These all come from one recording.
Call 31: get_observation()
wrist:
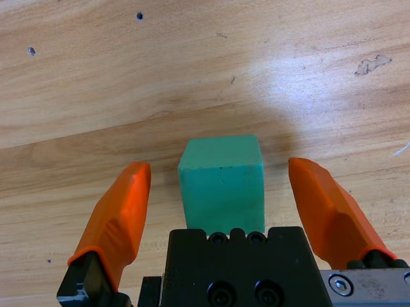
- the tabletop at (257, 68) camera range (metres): 0.138
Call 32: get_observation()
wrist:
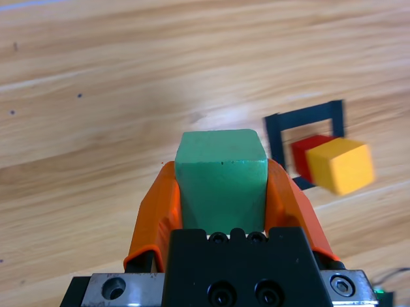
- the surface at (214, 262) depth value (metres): 0.070
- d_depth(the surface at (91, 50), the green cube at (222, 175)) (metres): 0.137
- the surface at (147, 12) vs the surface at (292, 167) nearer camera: surface at (147, 12)
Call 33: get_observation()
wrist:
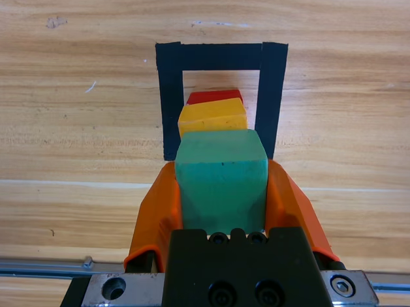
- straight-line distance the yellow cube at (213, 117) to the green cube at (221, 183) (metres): 0.045
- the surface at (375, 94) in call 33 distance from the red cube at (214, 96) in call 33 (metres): 0.135
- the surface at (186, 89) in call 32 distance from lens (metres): 0.277
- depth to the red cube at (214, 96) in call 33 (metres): 0.188
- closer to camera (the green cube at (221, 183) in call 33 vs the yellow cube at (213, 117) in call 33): green cube
